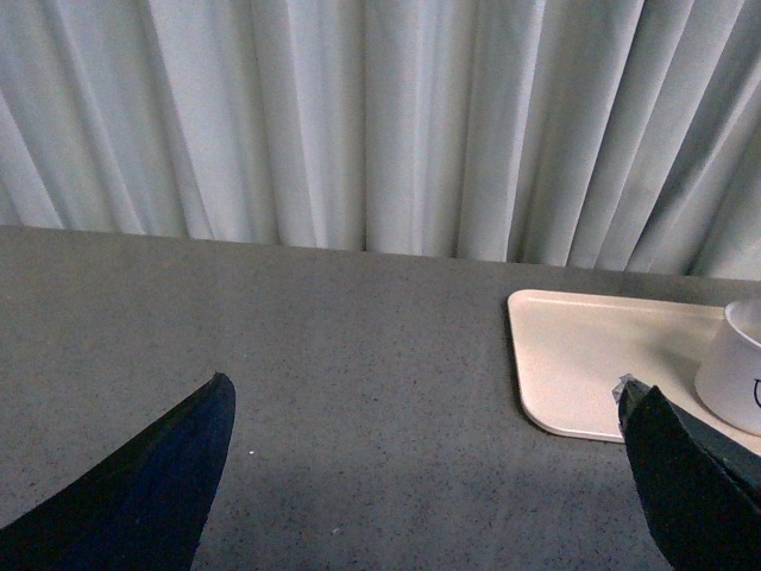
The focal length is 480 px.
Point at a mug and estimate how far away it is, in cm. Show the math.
Location: (728, 380)
Edge pixels: (727, 306), (727, 421)
Apparent size = 421 − 306 = 115 px
True size ≈ 9.6 cm
Distance = focal length × true size / apparent size = 480 × 9.6 / 115 = 40.1 cm
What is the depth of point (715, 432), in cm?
8.1
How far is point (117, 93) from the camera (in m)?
0.604
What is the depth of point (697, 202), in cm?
59.9
